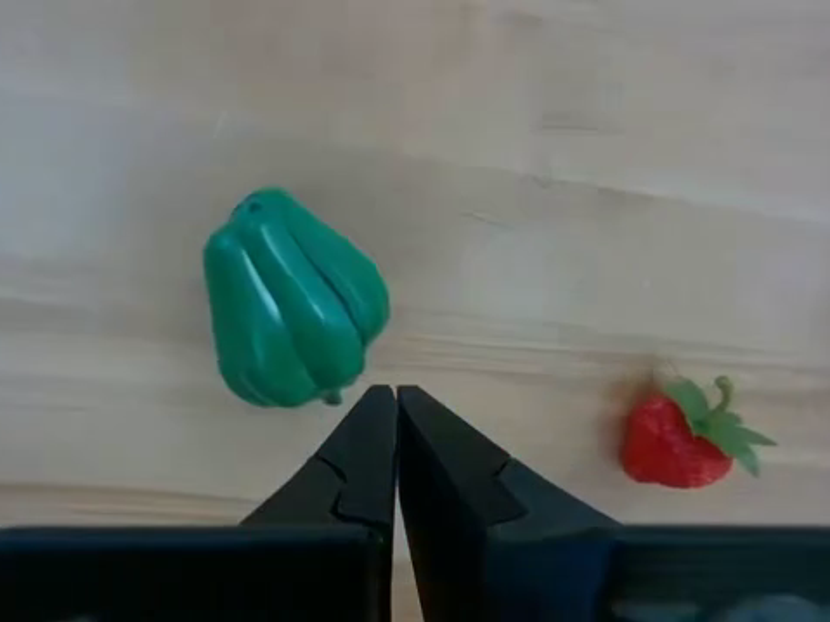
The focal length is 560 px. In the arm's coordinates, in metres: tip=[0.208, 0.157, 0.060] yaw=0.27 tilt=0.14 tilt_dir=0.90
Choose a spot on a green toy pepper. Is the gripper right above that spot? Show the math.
Green toy pepper: pixel (293, 324)
Going straight down, the gripper lands at: (380, 362)
Gap right in the image ≈ -0.021 m
Gap up in the image ≈ 0.011 m
Image right, in the arm's axes = (cos(yaw), sin(yaw)) = (cos(0.27), sin(0.27)) = (0.964, 0.267)
Image up, in the arm's axes = (-sin(yaw), cos(yaw)) = (-0.267, 0.964)
Move = gap right · image right + gap up · image up = -0.021 · (0.964, 0.267) + 0.011 · (-0.267, 0.964) = (-0.023, 0.005) m
New position = tip + move = (0.208, 0.157) + (-0.023, 0.005) = (0.185, 0.162) m
Length of the move = √((-0.023)² + 0.005²) = 0.024 m
Lined up (within 0.02 m)? 0.024 ≥ 0.02, so no
